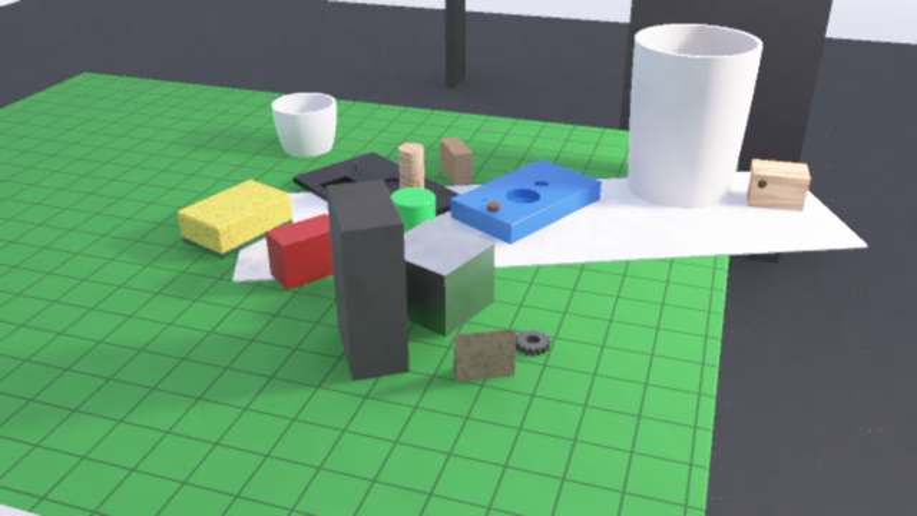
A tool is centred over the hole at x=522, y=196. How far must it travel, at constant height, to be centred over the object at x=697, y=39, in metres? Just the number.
0.211
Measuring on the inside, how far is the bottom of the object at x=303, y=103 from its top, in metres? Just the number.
0.056
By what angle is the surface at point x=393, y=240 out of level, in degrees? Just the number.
90
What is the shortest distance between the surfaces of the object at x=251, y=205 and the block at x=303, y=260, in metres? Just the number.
0.065
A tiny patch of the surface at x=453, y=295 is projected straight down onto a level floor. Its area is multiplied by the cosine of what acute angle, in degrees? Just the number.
90
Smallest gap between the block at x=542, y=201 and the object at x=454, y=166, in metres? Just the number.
0.050
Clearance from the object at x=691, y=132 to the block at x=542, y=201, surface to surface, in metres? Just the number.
0.044
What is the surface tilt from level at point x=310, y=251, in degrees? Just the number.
90
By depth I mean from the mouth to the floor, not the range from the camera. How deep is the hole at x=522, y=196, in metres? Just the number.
0.011
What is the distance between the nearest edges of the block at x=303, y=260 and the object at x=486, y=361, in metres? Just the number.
0.197
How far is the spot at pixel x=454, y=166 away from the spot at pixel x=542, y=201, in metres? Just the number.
0.139
